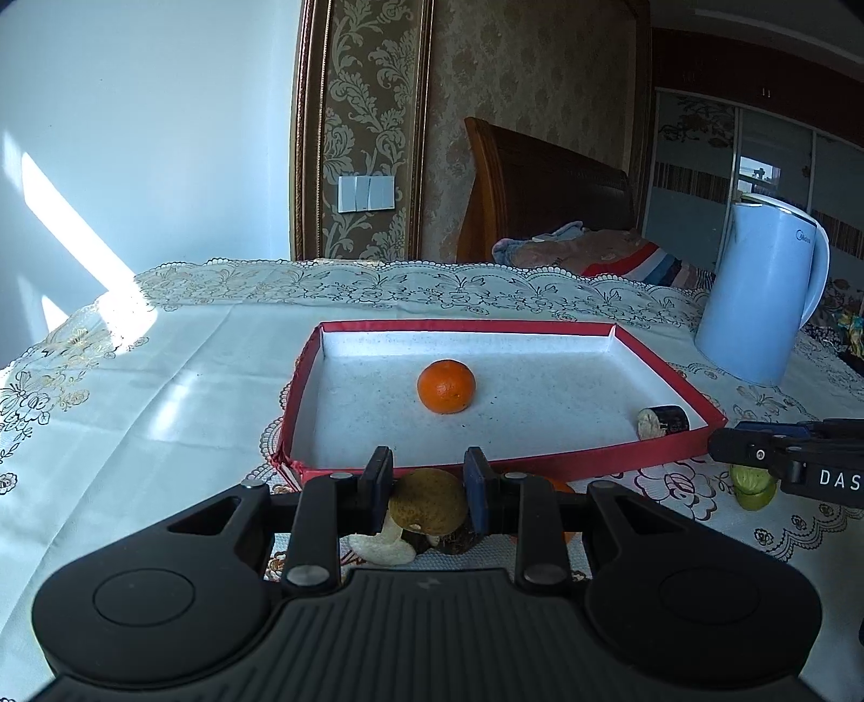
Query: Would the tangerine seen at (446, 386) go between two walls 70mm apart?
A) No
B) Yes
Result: B) Yes
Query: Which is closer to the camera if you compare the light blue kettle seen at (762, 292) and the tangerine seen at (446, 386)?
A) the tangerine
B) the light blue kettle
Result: A) the tangerine
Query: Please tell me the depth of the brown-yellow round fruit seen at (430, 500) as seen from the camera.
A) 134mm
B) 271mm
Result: A) 134mm
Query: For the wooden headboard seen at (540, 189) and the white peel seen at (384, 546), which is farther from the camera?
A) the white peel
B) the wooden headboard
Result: B) the wooden headboard
